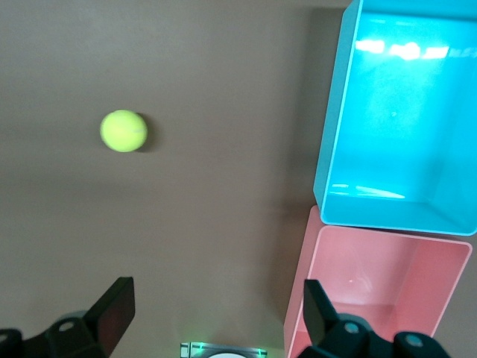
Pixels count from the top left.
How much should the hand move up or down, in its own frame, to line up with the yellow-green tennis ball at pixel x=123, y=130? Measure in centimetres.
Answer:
10.3 cm up.
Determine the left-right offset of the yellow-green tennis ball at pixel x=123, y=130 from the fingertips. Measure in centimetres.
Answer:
16.8 cm left.
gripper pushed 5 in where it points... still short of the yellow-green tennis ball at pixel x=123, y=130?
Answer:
Yes.
